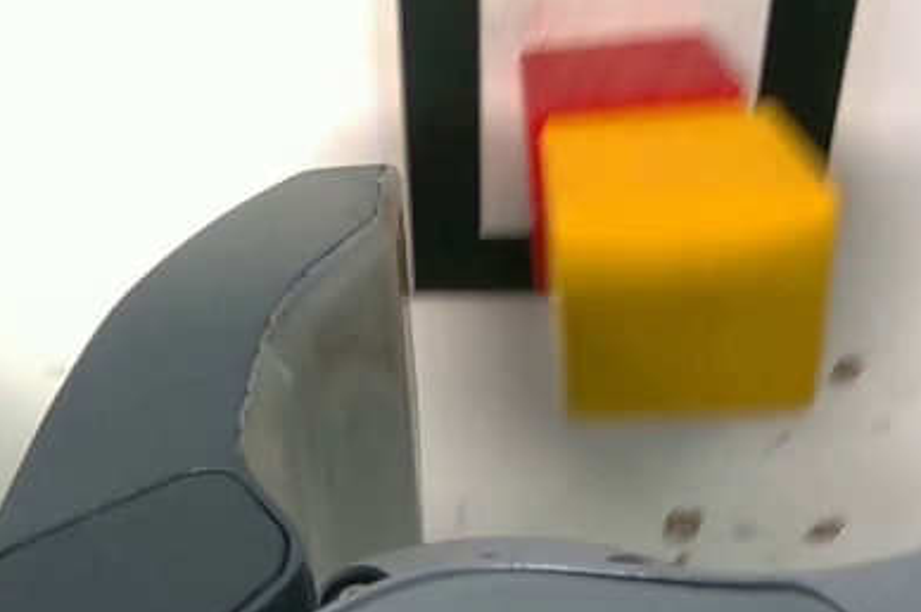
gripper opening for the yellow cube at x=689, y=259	4.1 cm.
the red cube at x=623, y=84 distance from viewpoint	17.7 cm.
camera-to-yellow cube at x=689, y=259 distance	13.4 cm.
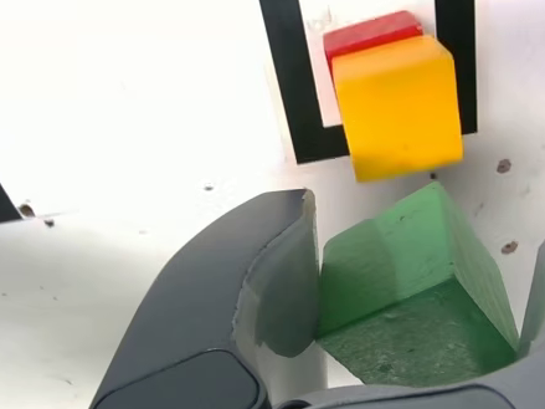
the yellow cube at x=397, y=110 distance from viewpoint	16.6 cm.
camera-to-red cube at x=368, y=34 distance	20.2 cm.
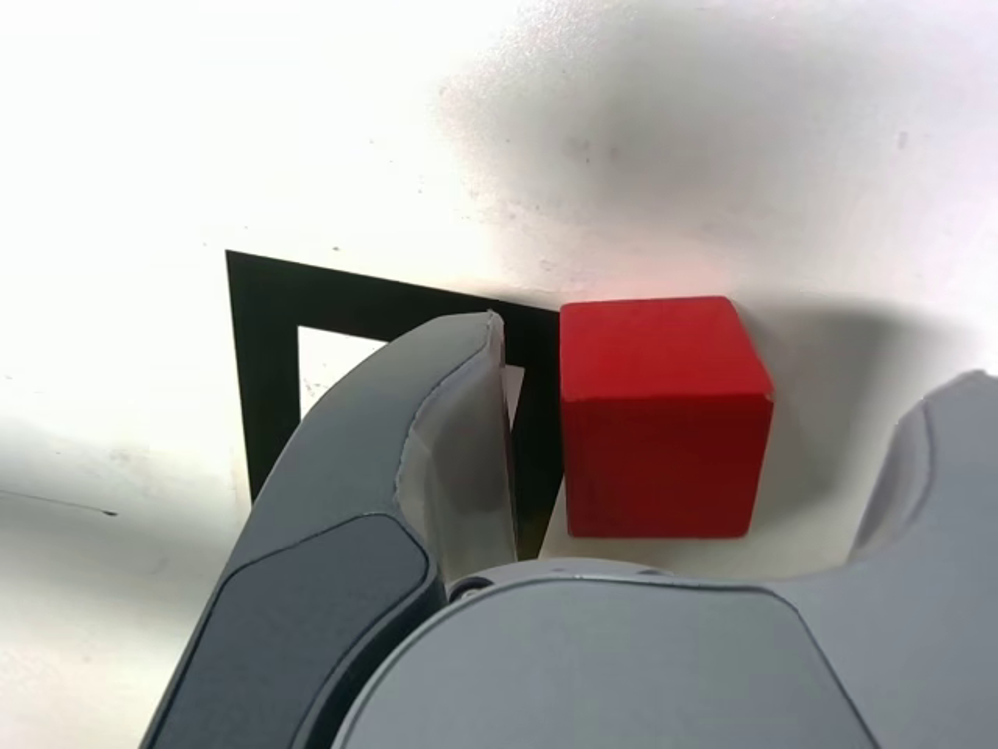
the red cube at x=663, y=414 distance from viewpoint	11.0 cm.
